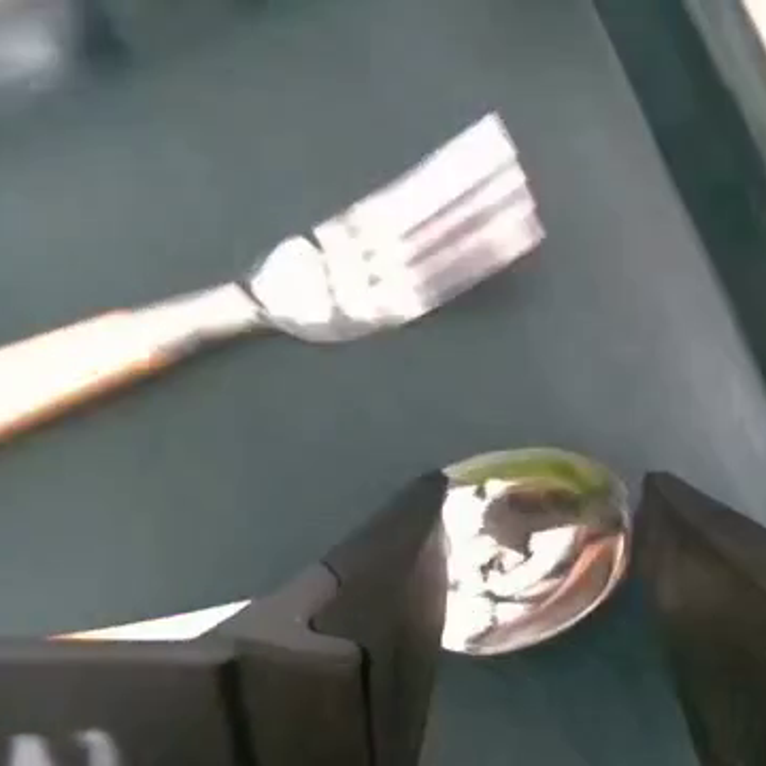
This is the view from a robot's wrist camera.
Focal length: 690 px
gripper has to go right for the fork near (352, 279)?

no

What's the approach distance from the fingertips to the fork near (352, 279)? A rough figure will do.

5 cm

